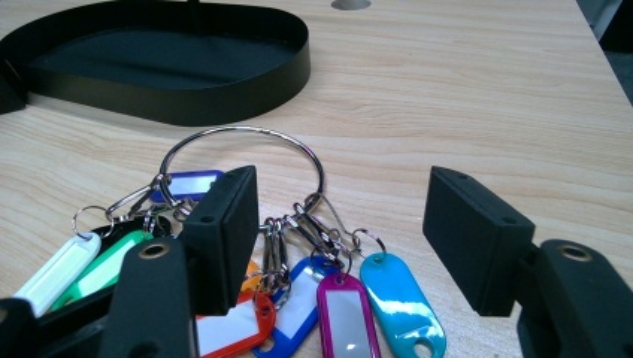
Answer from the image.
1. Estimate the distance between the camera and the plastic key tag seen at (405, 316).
12.3 centimeters
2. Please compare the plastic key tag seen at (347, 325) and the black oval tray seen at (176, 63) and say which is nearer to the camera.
The plastic key tag
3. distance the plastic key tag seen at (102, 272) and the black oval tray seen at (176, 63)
22.4 centimeters
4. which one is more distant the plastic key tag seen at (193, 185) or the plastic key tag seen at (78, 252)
The plastic key tag seen at (193, 185)
